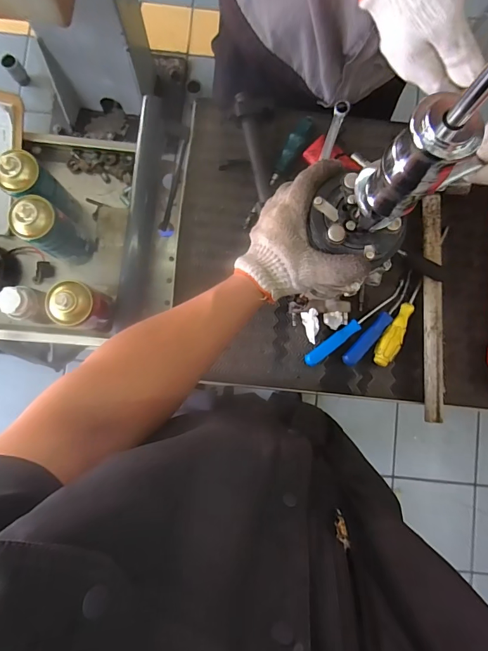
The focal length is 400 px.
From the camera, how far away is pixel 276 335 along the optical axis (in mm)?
611

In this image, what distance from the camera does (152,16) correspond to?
152.9 cm

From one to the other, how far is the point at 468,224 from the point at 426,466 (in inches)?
46.17

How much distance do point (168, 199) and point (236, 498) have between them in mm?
574

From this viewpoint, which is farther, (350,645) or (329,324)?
(329,324)

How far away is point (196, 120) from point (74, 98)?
3.576 ft

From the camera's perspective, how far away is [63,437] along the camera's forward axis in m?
0.284

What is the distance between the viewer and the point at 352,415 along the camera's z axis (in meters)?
1.537

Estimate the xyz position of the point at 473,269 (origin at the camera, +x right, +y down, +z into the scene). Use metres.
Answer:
(0.369, -0.089, 0.636)

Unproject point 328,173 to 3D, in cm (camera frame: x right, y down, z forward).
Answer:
(9.0, -16.2, 42.1)

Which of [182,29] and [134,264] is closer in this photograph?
[134,264]

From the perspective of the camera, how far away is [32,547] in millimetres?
153

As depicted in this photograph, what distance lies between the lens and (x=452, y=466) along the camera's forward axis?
1463 millimetres

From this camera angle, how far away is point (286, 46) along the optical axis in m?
0.592

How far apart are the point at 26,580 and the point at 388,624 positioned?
189mm

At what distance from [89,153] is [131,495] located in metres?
0.675

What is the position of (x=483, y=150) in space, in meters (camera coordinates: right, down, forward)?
(0.244, -0.178, 0.402)

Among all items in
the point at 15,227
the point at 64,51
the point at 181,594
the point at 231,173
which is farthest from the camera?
the point at 64,51

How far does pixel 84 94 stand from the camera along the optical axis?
1.353 meters

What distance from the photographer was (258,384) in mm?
598

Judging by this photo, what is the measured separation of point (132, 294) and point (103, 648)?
0.528m

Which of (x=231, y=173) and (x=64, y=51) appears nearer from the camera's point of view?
(x=231, y=173)

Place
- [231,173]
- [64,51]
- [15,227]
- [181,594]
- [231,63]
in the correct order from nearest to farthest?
1. [181,594]
2. [15,227]
3. [231,173]
4. [231,63]
5. [64,51]
